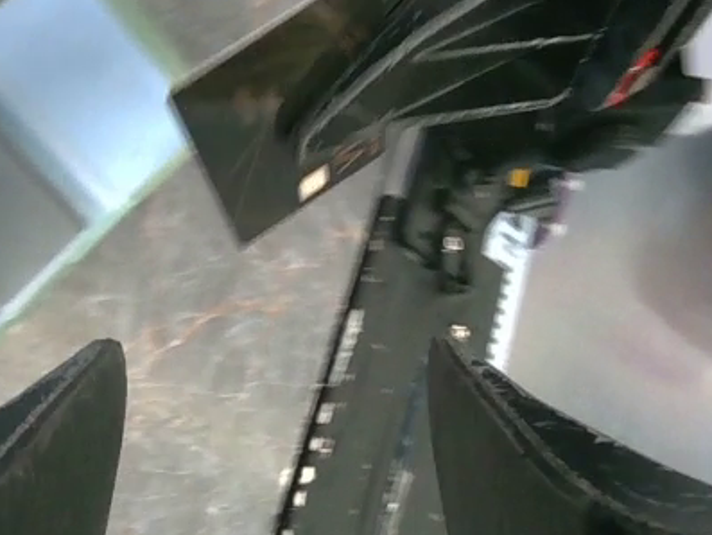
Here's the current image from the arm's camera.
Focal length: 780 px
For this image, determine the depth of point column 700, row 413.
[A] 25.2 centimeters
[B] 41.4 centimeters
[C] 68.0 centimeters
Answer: C
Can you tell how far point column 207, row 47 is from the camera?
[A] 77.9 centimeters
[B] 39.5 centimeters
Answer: B
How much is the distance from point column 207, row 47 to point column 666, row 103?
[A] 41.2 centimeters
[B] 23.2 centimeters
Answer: B
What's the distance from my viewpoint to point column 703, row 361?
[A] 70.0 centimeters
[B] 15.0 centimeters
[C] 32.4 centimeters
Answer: A
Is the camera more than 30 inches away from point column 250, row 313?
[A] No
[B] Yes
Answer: A
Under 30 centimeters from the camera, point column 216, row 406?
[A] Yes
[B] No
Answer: B
